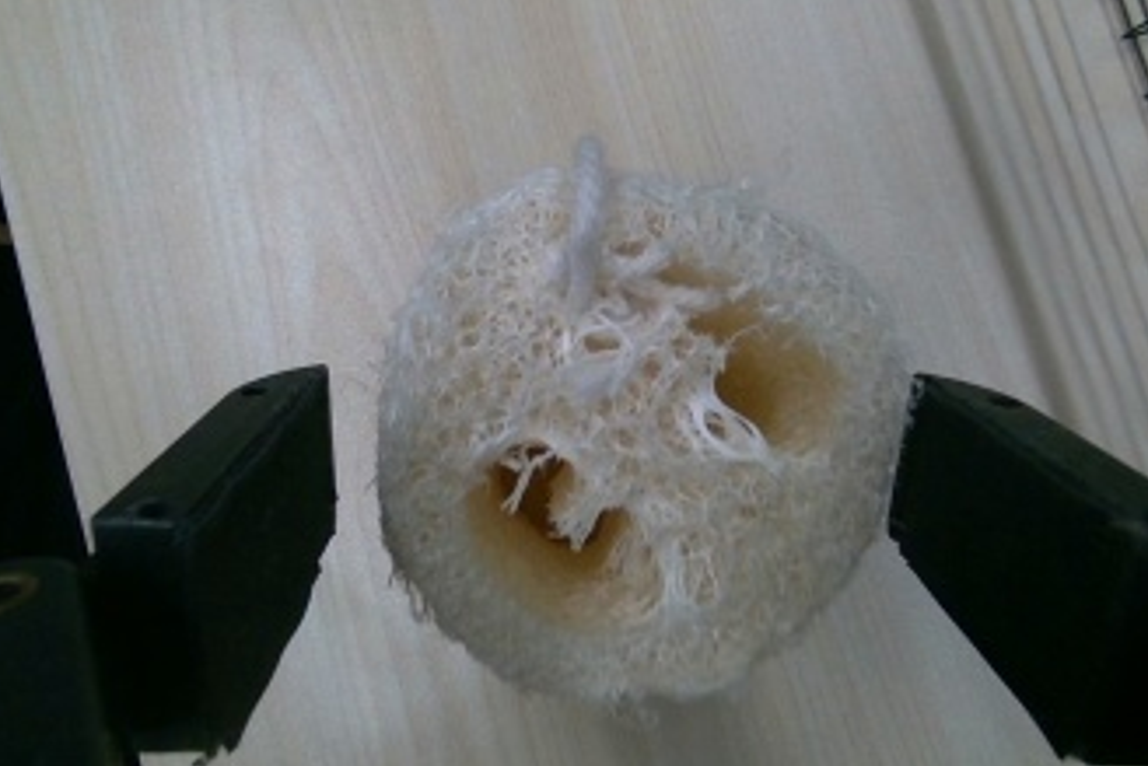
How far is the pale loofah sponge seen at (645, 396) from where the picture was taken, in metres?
0.084
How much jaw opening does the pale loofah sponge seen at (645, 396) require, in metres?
0.059
